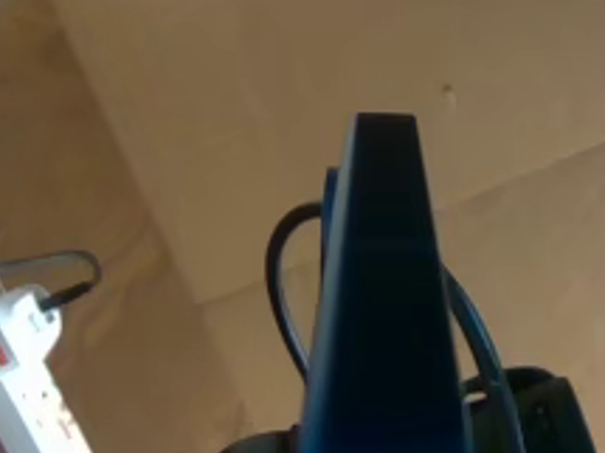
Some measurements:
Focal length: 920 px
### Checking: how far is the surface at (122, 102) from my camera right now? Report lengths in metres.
1.04m

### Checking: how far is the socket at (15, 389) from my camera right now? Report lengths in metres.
0.64m

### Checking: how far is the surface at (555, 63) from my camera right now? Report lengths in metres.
0.94m

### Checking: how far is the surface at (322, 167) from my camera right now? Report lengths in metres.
1.01m

